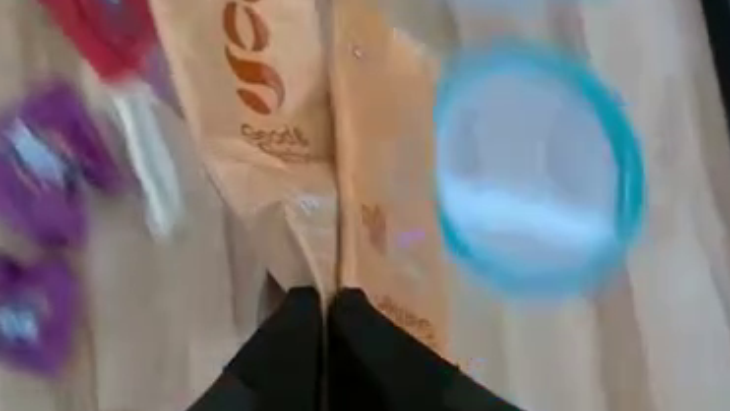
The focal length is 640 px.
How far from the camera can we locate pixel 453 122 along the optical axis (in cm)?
27.3

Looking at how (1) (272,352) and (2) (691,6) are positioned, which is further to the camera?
(2) (691,6)

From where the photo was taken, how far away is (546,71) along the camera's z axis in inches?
11.38

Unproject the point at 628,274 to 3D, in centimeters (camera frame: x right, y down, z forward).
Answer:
(15.0, 4.0, 40.0)

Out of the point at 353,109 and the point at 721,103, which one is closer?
the point at 353,109

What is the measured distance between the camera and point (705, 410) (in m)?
0.398

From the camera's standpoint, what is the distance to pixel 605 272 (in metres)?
0.283

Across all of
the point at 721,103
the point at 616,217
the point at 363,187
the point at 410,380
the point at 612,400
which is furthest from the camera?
the point at 721,103

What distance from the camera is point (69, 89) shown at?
304 mm

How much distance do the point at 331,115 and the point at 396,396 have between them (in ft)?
0.205

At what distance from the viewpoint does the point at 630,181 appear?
0.967 ft

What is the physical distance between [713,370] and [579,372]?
0.089 metres

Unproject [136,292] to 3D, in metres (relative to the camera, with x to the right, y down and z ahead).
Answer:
(-0.112, 0.042, 0.300)

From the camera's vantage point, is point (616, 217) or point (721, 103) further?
point (721, 103)

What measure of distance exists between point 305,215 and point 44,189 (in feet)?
0.749

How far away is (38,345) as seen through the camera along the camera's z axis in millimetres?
279

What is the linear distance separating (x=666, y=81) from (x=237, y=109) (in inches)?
15.45

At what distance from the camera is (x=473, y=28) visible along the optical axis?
0.396m

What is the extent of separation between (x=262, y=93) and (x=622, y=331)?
332 millimetres

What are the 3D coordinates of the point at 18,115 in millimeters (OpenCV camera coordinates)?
(-171, -45, 293)

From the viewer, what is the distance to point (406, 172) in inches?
5.12

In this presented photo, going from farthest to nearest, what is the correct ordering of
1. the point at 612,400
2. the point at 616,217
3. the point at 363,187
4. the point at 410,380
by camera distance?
the point at 612,400 → the point at 616,217 → the point at 363,187 → the point at 410,380

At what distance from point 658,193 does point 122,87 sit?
321 millimetres
